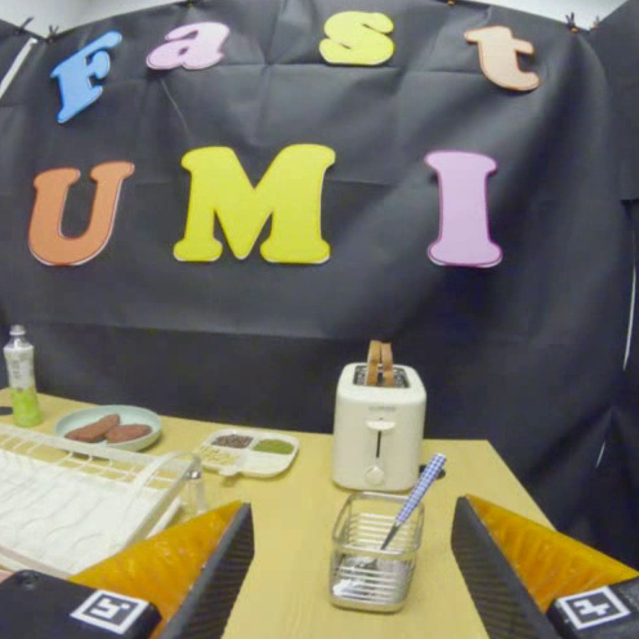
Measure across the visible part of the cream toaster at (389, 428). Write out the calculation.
Physical span ≈ 11.7 cm
Opposite edges: (333, 425), (422, 430)
Span in pixels = sqrt((422 - 333)^2 + (430 - 425)^2) = 89 px
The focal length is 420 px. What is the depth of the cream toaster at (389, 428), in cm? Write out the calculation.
Distance from the camera = focal length * physical span / span in pixels = 420 * 11.7 / 89 = 55.2 cm
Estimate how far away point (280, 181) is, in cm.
83.1
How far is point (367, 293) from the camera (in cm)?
86.5
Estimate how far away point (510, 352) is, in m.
0.89
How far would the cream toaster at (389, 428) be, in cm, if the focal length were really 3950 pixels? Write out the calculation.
Distance from the camera = focal length * physical span / span in pixels = 3950 * 11.7 / 89 = 519.3 cm
